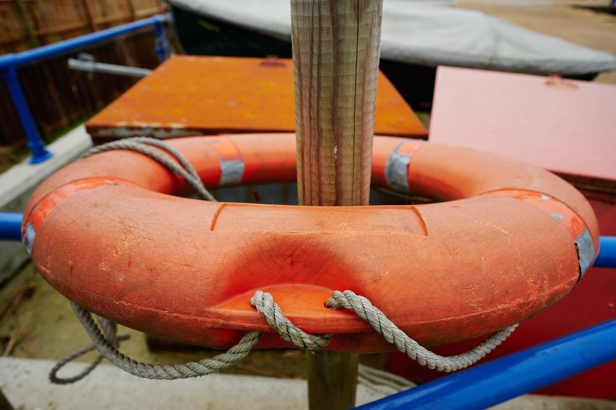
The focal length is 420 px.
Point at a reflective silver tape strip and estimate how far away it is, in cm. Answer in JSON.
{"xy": [398, 169], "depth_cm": 84.9}
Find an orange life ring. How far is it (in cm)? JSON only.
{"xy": [306, 245], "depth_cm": 51.5}
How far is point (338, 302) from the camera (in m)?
0.48
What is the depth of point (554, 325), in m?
1.08
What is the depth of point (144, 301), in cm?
49.9
